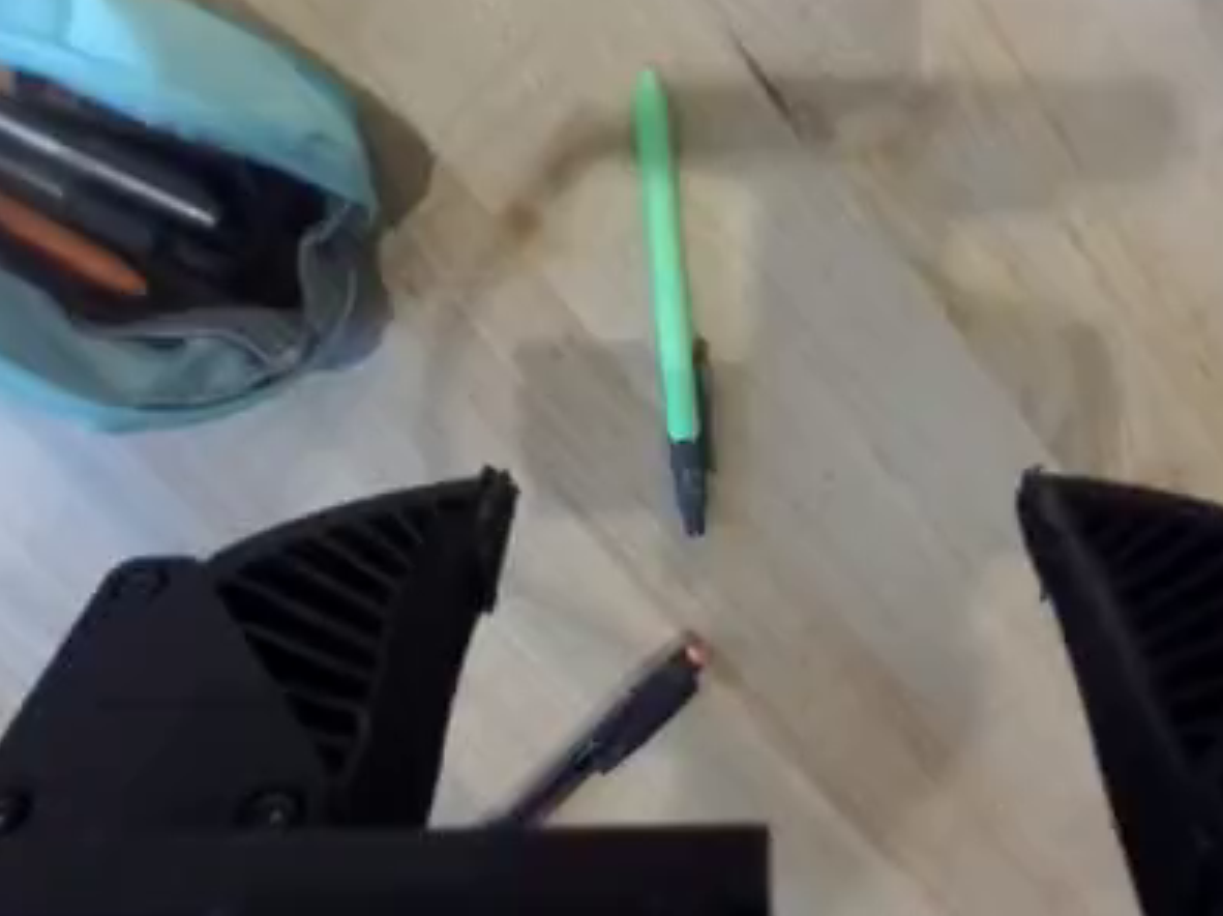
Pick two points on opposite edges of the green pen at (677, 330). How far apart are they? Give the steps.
Physical size ≈ 14.7 cm
Edges: (650, 69), (698, 532)
Size in the image = √((698 − 650)² + (532 − 69)²) = 465 px
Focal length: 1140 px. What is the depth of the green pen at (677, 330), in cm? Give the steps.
Depth = focal length × physical size / size in the image = 1140 × 14.7 / 465 = 36.0 cm
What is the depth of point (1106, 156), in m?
0.359
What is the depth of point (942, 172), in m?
0.356
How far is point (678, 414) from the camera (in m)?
0.361
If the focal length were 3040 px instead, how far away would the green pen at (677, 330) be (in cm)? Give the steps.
Depth = focal length × physical size / size in the image = 3040 × 14.7 / 465 = 96.1 cm
